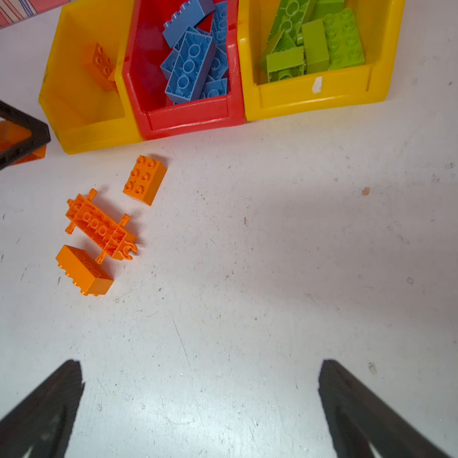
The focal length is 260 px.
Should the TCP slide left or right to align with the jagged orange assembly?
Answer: left
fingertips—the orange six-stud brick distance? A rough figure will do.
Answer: 233 millimetres
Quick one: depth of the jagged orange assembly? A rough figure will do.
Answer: 297 millimetres
